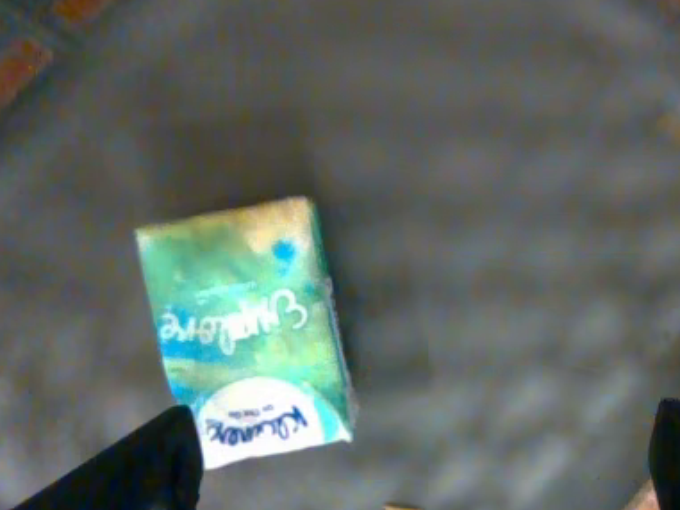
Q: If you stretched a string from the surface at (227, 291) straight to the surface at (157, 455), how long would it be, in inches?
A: 3.5
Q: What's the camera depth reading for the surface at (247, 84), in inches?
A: 8.1
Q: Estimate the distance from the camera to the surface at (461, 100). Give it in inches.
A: 7.9
